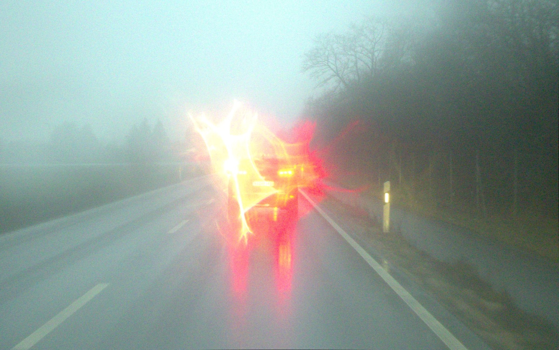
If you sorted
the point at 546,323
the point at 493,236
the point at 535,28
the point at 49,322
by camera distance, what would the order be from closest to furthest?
the point at 49,322
the point at 546,323
the point at 493,236
the point at 535,28

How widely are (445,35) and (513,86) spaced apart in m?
3.05

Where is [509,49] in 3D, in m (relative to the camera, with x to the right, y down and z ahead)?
(6.64, -3.47, 28.61)

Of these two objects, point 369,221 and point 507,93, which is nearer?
point 369,221

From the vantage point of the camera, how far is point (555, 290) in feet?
43.4

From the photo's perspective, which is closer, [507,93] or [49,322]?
[49,322]

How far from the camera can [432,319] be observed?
9.47 meters

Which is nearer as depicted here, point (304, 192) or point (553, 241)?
point (553, 241)

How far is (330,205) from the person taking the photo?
23.8 m

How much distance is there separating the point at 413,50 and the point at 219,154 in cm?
3102

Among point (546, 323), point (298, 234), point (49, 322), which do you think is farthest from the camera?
point (298, 234)

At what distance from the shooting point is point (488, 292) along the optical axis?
11875 mm

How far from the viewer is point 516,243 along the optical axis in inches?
803

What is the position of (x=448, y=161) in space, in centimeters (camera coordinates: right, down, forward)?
(699, -39, 4080)

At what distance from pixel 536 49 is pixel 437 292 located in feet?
62.2

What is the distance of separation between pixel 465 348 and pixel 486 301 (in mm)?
3710

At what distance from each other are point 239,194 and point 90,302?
13.5m

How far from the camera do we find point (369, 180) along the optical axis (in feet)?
67.3

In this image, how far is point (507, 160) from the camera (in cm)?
3040

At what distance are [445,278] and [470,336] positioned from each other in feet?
16.4

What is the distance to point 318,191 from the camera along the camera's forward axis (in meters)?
23.8

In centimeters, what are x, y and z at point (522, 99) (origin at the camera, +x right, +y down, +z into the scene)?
(722, -209, 2942)

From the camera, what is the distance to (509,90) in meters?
29.6
